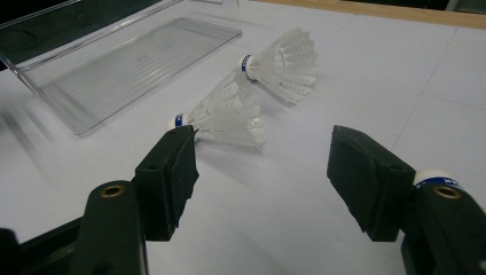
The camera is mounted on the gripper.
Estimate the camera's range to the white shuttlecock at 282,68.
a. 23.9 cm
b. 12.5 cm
a
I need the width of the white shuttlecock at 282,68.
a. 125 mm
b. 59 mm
b
